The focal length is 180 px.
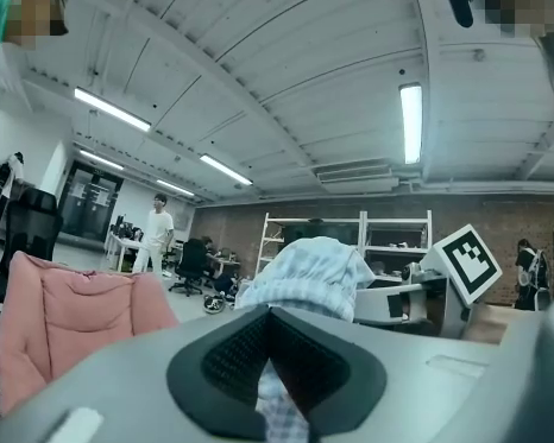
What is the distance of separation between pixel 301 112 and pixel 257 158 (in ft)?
5.13

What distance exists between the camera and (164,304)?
0.69 metres

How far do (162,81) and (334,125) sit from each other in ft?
8.12

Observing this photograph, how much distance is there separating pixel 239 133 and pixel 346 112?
1.74 metres

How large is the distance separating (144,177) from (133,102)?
9.399 feet

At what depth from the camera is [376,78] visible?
151.4 centimetres

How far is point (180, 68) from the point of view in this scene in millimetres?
1613

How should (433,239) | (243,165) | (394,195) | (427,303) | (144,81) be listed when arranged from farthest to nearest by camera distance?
(243,165) → (394,195) → (433,239) → (144,81) → (427,303)

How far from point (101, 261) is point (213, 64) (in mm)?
4820

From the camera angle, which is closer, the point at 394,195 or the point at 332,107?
the point at 332,107

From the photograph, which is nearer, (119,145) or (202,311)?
(202,311)

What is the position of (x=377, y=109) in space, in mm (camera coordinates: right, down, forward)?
(1286, -1413, 1920)

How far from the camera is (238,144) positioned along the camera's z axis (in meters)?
3.17

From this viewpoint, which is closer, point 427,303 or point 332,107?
point 427,303

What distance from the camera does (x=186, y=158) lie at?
3.47 meters

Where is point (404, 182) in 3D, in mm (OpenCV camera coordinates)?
(2279, -696, 2819)

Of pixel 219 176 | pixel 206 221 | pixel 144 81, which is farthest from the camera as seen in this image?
pixel 206 221

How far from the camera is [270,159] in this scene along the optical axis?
356.1 cm

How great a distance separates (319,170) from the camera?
136.39 inches

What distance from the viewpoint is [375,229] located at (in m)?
3.22

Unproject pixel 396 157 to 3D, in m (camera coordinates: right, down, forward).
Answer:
(2.060, -1.100, 2.708)

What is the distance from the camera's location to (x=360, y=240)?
2.77 m

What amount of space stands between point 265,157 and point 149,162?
10.918 ft
